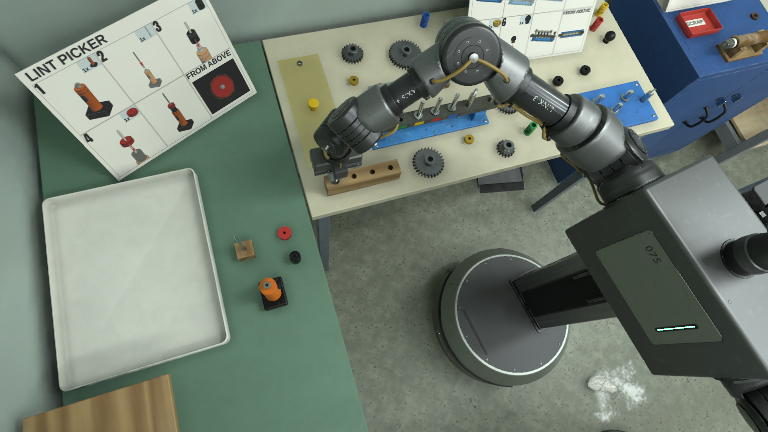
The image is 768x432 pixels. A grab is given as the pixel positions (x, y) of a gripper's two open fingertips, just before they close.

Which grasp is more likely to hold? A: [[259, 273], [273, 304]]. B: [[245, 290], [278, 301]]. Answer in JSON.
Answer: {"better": "A", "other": "slips"}

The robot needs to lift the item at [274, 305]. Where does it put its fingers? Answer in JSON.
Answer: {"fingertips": [[251, 295], [287, 284]]}

